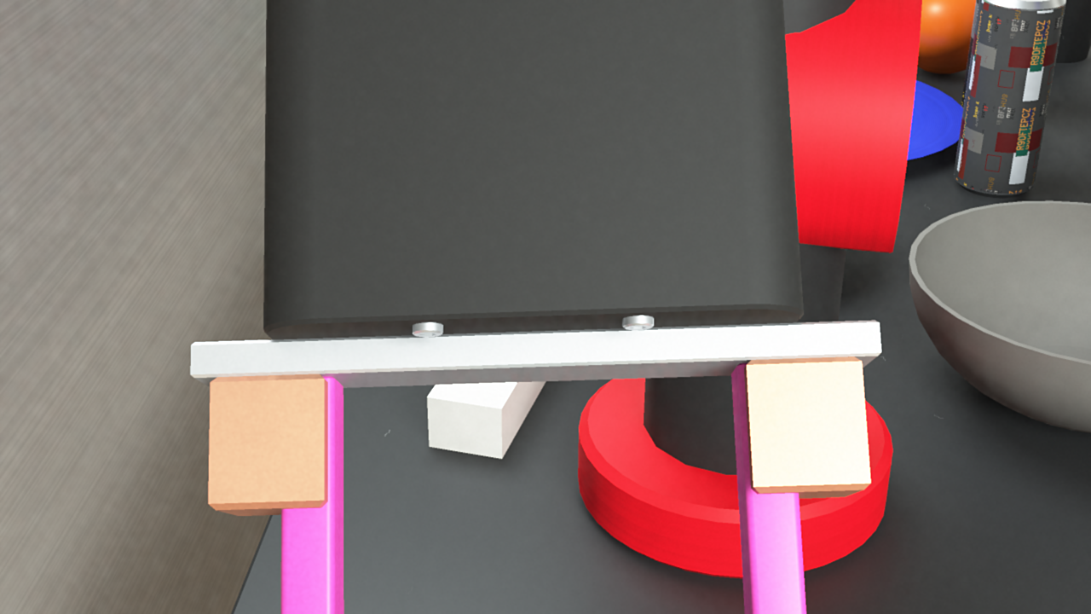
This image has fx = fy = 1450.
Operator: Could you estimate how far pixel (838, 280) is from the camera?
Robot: Around 23.6 in.
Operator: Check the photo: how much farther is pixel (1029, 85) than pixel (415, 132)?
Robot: Roughly 27.4 in.
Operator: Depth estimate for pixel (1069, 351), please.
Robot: About 30.7 in.
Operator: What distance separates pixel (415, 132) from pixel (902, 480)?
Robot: It comes to 19.5 in.
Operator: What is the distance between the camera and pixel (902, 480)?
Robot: Looks like 26.8 in.
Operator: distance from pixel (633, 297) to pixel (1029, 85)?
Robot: About 30.5 in, straight-line.
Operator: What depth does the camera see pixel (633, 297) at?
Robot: Around 9.0 in.
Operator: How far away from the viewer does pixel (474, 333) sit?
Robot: The camera is 9.6 in from pixel (474, 333).
